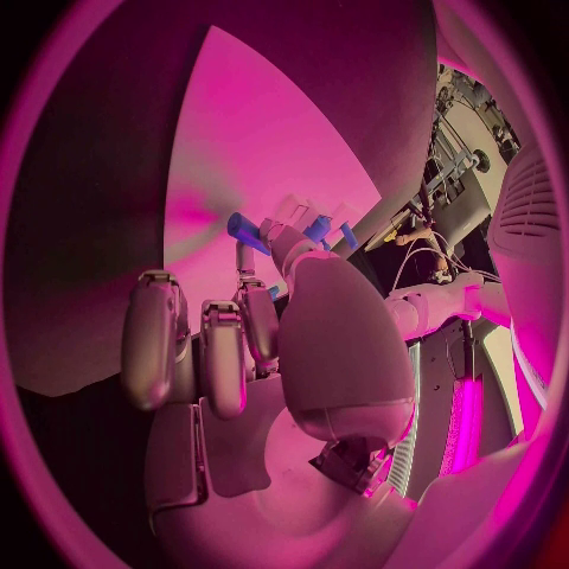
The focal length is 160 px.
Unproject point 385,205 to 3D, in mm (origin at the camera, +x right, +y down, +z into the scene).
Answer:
(310, -184, 384)

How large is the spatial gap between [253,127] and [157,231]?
0.292ft

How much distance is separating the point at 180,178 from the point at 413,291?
481 millimetres

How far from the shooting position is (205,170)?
83mm

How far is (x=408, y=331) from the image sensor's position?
29.8cm

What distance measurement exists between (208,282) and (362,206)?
0.297 m

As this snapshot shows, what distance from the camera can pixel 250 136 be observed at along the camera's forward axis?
0.270 ft

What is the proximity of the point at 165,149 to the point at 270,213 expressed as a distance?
4.30 inches

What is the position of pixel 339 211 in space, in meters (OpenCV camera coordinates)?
(0.093, -0.090, 0.228)

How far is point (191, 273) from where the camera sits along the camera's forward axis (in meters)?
0.156

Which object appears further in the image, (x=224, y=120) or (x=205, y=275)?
(x=205, y=275)

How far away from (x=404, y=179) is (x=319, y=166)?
0.336m

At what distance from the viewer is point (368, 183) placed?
21.3cm

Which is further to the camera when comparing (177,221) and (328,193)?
(328,193)

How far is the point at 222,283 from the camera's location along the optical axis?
0.718 ft

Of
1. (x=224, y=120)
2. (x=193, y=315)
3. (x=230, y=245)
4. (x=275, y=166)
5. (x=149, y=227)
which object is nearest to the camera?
(x=224, y=120)

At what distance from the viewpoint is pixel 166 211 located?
0.087 metres

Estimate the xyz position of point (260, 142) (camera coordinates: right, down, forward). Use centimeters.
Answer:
(-1.3, -7.4, 8.9)

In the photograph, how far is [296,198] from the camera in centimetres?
14.8

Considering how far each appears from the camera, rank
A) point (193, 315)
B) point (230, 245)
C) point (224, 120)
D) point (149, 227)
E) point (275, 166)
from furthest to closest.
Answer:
point (193, 315), point (230, 245), point (275, 166), point (149, 227), point (224, 120)

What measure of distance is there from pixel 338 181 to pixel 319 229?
5.5 cm

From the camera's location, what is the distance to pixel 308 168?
131mm

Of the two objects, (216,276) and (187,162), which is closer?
(187,162)
